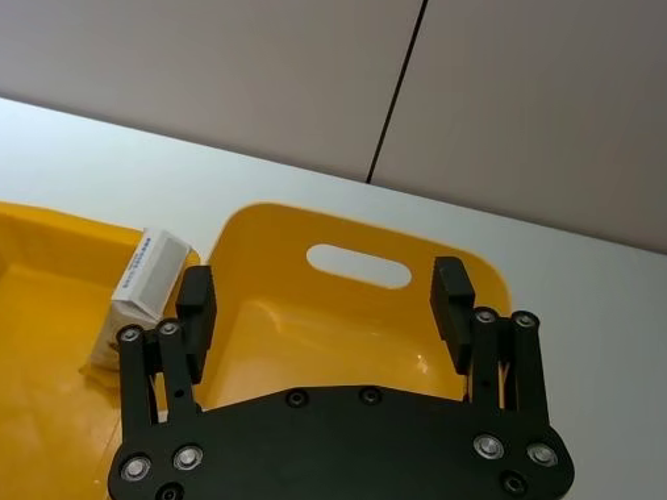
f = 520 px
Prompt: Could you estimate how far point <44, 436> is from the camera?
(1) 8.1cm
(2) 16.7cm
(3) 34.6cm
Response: (3)

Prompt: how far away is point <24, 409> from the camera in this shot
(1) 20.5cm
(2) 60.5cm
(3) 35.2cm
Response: (3)

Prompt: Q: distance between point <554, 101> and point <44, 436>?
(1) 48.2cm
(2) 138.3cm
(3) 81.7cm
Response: (1)

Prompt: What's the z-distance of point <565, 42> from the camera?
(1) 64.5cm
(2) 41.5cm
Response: (2)

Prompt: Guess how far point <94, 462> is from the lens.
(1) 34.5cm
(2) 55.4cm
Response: (1)

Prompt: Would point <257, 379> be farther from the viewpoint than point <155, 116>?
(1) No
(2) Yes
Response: (1)

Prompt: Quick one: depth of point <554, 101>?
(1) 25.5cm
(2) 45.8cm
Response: (2)

